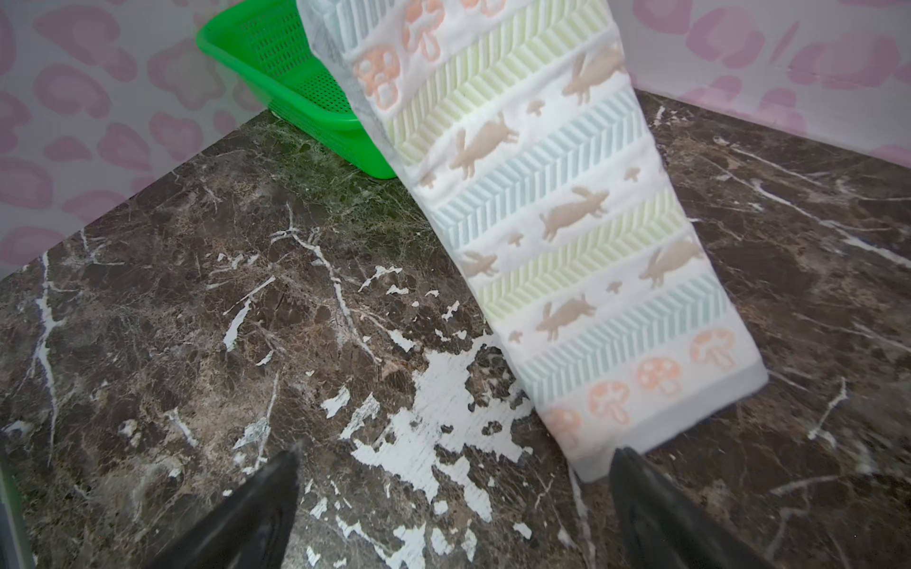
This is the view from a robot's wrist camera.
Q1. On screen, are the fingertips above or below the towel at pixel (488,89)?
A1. below

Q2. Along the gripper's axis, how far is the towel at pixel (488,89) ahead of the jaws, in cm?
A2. 11.4

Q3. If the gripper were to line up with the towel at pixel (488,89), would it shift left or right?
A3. right

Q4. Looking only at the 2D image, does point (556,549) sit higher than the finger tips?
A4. no

